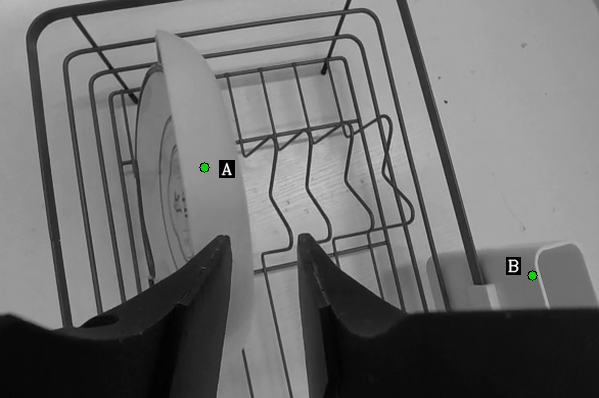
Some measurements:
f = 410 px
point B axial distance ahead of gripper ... 0.022 m
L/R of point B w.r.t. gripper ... right
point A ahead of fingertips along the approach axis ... 0.020 m
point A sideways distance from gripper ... left: 0.021 m
